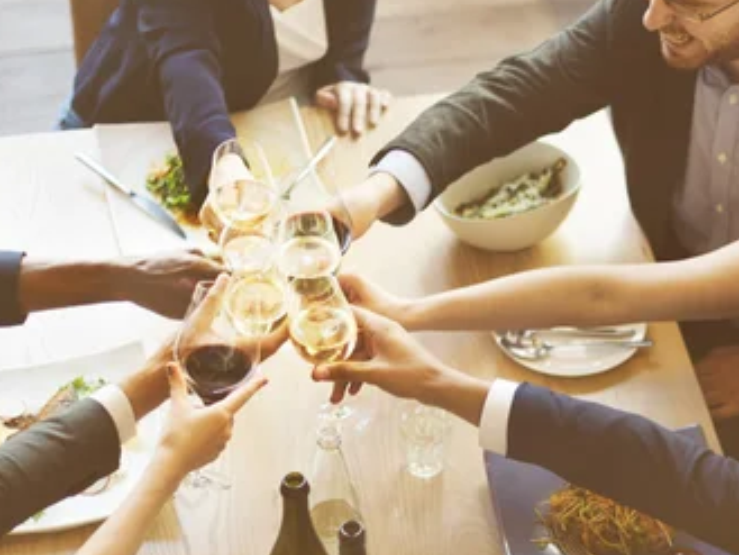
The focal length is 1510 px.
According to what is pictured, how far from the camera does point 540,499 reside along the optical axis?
206 centimetres

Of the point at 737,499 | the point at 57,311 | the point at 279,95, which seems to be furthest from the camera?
the point at 279,95

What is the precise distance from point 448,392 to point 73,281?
62cm

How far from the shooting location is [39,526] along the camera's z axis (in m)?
2.02

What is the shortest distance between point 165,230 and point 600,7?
83 cm

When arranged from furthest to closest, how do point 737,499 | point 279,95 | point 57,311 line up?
point 279,95, point 57,311, point 737,499

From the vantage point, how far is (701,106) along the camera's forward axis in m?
2.58

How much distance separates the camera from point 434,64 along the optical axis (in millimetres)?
4304

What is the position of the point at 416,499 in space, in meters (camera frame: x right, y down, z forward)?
(0.06, 0.31, 2.08)

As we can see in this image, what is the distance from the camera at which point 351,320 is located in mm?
2140

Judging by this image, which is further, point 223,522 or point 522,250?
point 522,250

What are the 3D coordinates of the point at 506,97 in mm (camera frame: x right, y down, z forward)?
(228, -300, 2531)

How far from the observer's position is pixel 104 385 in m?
2.21

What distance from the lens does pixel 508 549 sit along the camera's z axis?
79.0 inches

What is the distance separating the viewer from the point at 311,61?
3013mm

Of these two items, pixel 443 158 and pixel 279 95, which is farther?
pixel 279 95

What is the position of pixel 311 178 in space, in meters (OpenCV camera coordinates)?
(-0.10, -0.17, 2.57)

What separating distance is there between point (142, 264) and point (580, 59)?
0.84 metres

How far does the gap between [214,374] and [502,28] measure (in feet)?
8.37

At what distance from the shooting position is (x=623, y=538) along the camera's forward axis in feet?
6.58

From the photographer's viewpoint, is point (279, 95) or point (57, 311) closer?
point (57, 311)

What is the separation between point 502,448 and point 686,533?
0.27 metres

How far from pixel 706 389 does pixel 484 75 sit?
658mm
